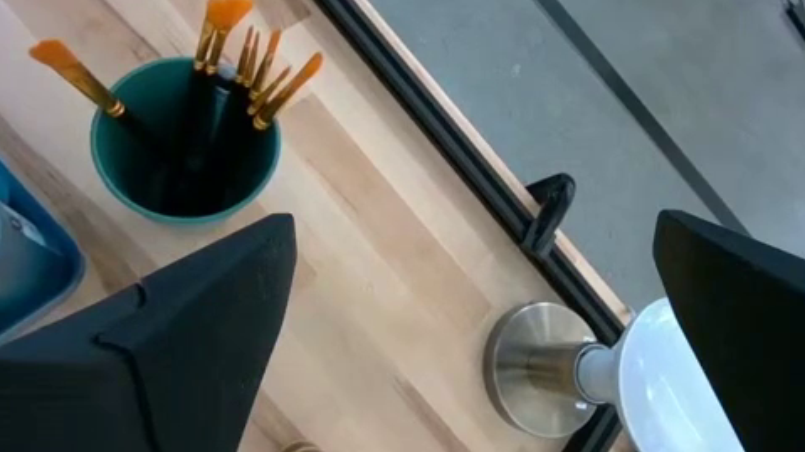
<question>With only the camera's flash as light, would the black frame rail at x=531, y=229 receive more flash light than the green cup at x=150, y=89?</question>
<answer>no</answer>
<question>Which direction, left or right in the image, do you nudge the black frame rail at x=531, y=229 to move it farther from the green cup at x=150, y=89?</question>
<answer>right</answer>
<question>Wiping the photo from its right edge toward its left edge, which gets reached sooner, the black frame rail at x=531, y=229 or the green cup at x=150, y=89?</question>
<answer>the black frame rail</answer>
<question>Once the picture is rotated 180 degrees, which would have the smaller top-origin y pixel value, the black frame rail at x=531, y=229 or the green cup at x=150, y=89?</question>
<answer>the black frame rail</answer>
